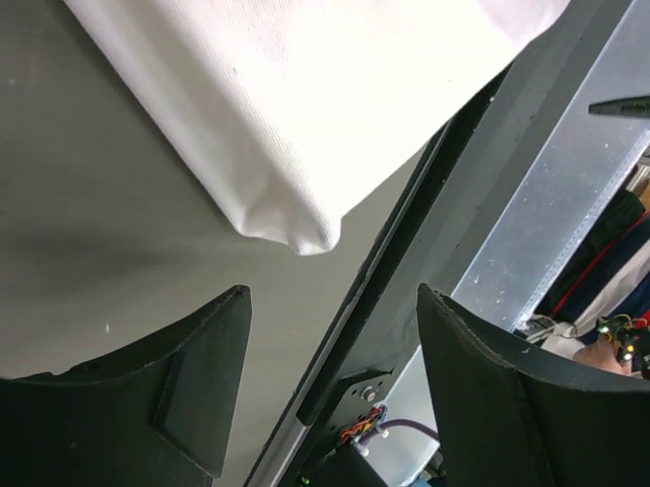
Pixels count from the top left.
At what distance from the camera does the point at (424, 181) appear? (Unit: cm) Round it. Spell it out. Twenty-six centimetres
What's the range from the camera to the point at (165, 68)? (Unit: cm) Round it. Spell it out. Ten centimetres
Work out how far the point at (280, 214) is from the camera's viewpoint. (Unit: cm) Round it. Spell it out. Fourteen centimetres
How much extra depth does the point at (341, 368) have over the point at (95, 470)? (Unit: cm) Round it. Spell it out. Twenty-five centimetres
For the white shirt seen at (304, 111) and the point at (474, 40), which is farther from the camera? The point at (474, 40)
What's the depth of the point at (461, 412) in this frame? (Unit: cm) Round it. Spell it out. Ten centimetres
